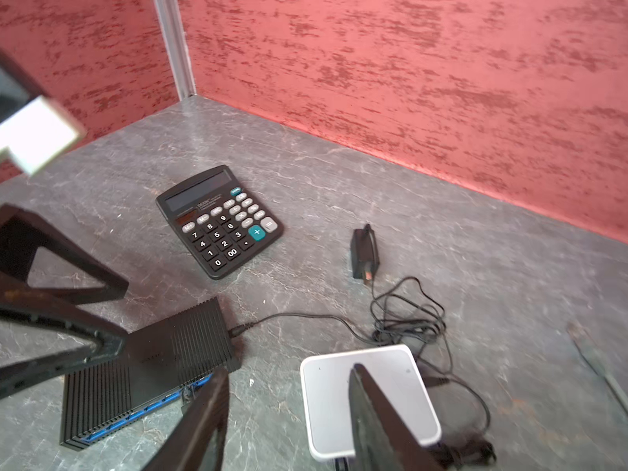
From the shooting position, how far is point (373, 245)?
32.7 centimetres

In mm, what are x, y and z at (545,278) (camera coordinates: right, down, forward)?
(285, 50, 364)

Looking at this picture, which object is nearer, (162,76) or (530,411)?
(530,411)

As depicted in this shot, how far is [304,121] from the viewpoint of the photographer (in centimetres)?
58.9

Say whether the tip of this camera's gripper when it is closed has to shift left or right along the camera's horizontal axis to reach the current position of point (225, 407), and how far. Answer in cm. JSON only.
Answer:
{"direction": "left", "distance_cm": 2.1}

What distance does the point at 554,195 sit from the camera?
446mm

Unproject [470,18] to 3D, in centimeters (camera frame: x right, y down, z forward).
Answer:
(20.3, -26.8, 36.6)

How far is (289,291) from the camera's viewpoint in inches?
12.50

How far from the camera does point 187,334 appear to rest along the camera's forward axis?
0.25 metres

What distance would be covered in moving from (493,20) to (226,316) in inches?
18.78

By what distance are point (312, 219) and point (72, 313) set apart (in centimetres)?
30.6

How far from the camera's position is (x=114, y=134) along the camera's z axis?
0.52 metres

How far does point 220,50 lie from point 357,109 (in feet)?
1.16

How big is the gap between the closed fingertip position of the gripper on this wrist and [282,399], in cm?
17.8

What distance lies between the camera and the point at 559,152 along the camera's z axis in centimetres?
41.0

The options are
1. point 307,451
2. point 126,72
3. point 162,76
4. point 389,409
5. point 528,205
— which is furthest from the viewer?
point 162,76

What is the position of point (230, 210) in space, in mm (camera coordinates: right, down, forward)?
(-120, -34, 363)

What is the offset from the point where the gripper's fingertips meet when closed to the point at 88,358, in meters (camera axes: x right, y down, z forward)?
(-0.113, 0.016, 0.040)

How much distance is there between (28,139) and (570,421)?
0.43m

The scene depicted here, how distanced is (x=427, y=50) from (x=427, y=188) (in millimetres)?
195

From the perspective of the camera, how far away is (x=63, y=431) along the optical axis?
0.616 ft

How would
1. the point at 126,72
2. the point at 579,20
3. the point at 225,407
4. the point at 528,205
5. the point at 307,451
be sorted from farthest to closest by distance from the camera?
the point at 126,72
the point at 528,205
the point at 579,20
the point at 307,451
the point at 225,407

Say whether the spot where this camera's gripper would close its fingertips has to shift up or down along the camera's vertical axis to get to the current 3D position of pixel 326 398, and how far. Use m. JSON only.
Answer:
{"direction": "down", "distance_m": 0.080}

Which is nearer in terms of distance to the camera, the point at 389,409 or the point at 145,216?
the point at 389,409

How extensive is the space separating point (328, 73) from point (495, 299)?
43.3 cm

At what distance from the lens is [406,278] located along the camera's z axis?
34.1cm

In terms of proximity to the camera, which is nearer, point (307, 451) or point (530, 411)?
point (307, 451)
